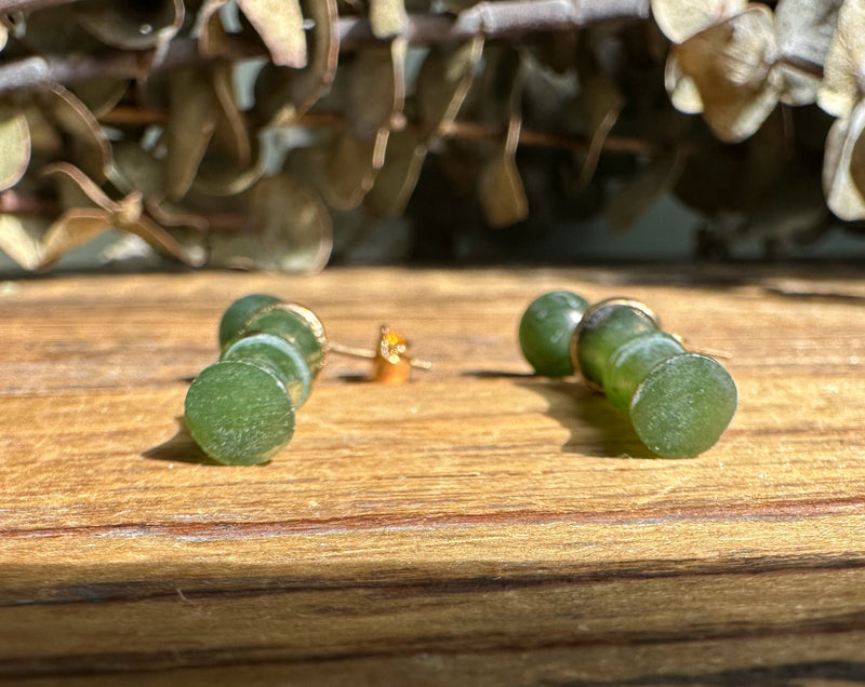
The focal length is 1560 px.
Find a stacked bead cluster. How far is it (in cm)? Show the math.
Location: (631, 368)
Edges: (530, 306), (724, 427)
Span in the image = sqrt((724 - 530)^2 + (427 - 306)^2) = 229 px
Real span ≈ 1.4 cm
Depth = focal length * real span / span in the image = 1560 * 1.4 / 229 = 9.5 cm
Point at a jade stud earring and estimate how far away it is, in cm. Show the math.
Location: (270, 376)
Edges: (186, 423), (385, 326)
Span in the image = sqrt((385 - 186)^2 + (423 - 326)^2) = 221 px
Real span ≈ 1.3 cm
Depth = focal length * real span / span in the image = 1560 * 1.3 / 221 = 9.2 cm
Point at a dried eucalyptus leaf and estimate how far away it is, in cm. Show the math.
Location: (188, 128)
Edges: (177, 199), (197, 69)
Span in the image = sqrt((197 - 177)^2 + (199 - 69)^2) = 132 px
Real span ≈ 1.2 cm
Depth = focal length * real span / span in the image = 1560 * 1.2 / 132 = 14.2 cm
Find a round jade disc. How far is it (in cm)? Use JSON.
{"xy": [239, 413], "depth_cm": 8.8}
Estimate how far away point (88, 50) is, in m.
0.145
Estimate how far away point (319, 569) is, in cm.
7.7
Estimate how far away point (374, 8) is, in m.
0.141
